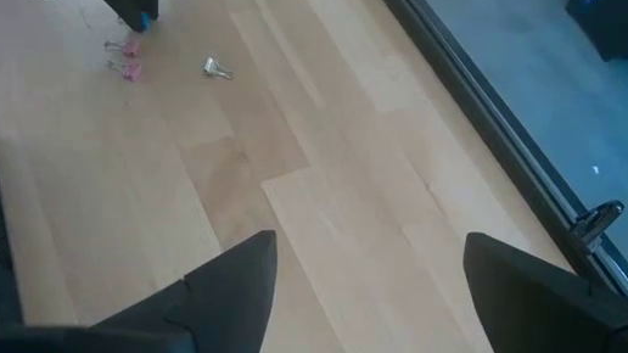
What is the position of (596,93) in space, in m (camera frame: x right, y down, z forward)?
(1.501, -0.443, 2.031)

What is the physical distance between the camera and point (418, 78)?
0.423 metres

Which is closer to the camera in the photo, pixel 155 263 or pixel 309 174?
pixel 155 263

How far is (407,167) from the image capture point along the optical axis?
1.178 feet

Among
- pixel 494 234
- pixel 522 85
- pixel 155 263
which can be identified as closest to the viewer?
pixel 155 263

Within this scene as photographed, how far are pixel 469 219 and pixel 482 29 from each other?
1979 millimetres

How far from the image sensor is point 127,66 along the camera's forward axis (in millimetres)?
335

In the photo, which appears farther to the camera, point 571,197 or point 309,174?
point 571,197

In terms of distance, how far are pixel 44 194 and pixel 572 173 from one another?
1.937m

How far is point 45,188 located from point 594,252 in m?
0.444

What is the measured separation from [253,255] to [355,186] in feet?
0.810

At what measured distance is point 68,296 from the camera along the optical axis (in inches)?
9.55

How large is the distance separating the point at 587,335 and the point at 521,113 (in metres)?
1.969

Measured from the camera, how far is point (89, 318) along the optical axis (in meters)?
0.239

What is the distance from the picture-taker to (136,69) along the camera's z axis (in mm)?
335

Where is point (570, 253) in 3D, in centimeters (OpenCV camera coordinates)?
(23.9, 7.2, 35.3)

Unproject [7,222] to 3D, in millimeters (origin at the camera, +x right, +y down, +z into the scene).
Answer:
(-188, 28, 255)

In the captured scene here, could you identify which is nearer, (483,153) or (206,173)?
(206,173)

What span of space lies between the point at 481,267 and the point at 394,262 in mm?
221

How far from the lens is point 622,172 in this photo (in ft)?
5.861

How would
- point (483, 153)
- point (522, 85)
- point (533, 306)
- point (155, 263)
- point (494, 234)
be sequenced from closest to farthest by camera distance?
point (533, 306) → point (155, 263) → point (494, 234) → point (483, 153) → point (522, 85)

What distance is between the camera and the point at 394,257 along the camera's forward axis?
0.311 metres

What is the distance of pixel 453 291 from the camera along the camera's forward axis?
12.16 inches
